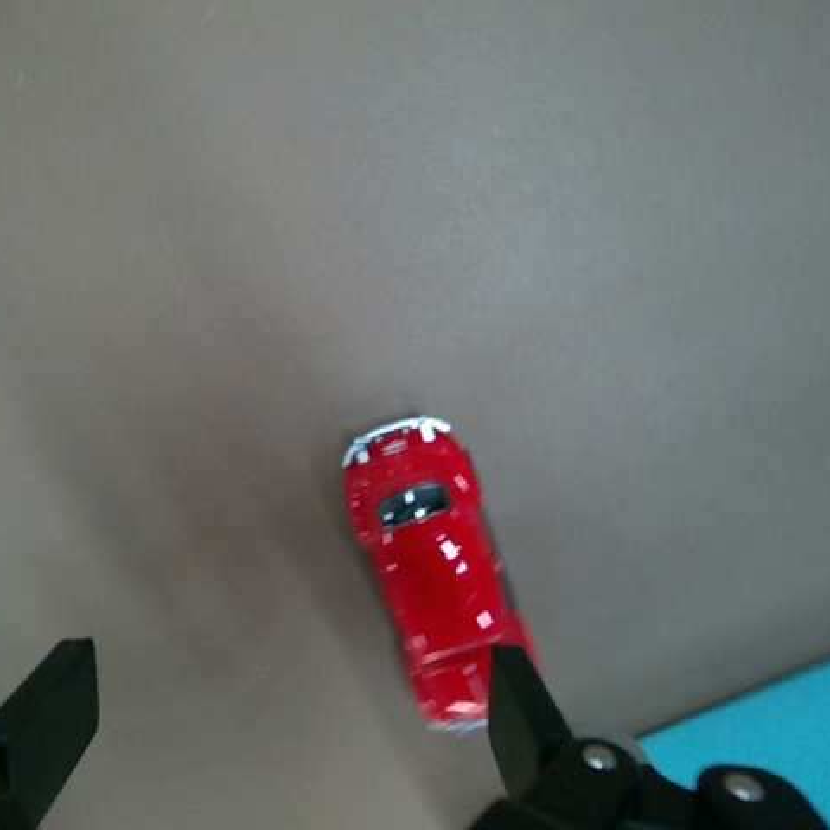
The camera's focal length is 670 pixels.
In the wrist view, the vertical jog that puts the tool tip in line with the toy located at x=414, y=491 is 3 cm up.
Relative to the camera, the toy located at x=414, y=491 sits at a depth of 22 cm.
The side of the gripper that the toy located at x=414, y=491 is on is the right.
